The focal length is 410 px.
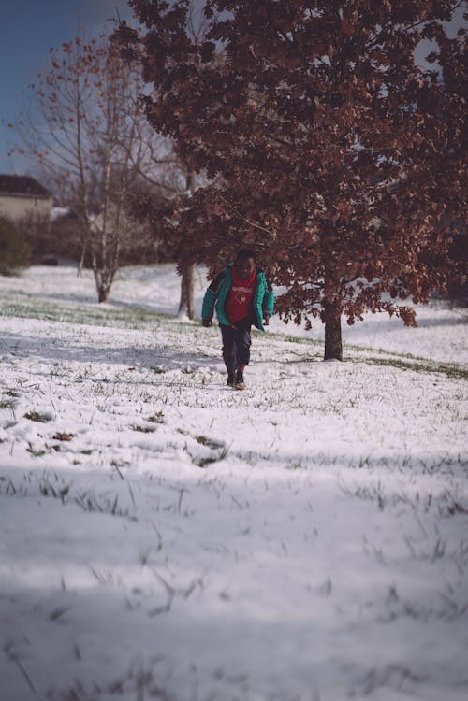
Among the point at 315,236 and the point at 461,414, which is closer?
the point at 461,414

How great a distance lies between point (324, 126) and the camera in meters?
6.23

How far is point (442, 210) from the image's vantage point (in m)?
6.86

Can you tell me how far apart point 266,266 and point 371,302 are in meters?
2.04

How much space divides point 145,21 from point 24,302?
14524mm

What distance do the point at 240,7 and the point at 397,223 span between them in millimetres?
4310

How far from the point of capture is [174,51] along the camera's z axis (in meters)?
6.93

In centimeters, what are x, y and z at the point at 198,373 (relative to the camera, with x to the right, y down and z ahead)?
(-59, 39, 696)

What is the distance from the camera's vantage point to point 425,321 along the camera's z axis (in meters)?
21.8

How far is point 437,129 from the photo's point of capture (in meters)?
6.42

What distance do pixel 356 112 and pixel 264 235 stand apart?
2533 mm

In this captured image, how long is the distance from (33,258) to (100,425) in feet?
178

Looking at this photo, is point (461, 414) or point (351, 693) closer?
point (351, 693)

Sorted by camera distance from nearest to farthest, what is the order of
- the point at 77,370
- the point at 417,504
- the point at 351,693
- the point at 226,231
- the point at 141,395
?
the point at 351,693
the point at 417,504
the point at 141,395
the point at 77,370
the point at 226,231

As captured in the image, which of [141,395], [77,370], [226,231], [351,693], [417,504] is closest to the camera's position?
[351,693]

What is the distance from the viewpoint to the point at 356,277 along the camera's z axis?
291 inches

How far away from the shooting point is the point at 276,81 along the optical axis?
668cm

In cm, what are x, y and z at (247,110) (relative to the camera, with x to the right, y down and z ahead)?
(22, -396, 680)

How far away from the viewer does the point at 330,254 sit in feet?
23.2

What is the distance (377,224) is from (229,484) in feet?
20.6

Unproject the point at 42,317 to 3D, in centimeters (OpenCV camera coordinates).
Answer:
(-586, -102, 1262)

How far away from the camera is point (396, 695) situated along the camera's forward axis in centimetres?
147

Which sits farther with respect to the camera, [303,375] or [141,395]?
[303,375]
